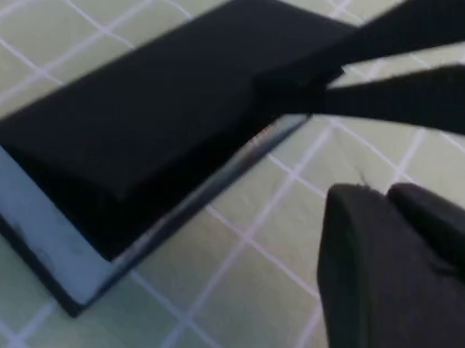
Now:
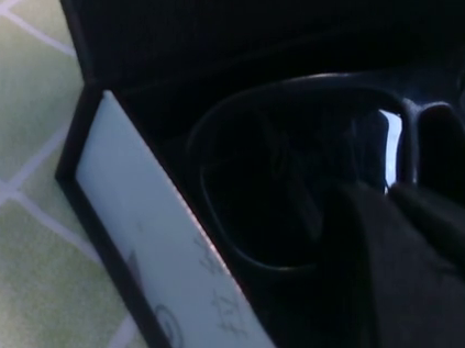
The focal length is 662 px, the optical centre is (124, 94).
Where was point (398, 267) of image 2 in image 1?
on the gripper
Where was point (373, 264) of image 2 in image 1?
on the gripper
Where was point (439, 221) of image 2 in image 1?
on the gripper
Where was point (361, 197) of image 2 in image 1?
on the gripper
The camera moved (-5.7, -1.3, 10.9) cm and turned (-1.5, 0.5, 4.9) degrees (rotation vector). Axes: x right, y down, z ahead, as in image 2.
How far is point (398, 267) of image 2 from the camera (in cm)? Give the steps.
Same point in image 1: it moves with the camera, so can't triangulate
Depth ≈ 8.0 cm
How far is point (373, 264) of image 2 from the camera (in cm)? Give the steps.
Same point in image 1: it moves with the camera, so can't triangulate
Depth ≈ 8.2 cm
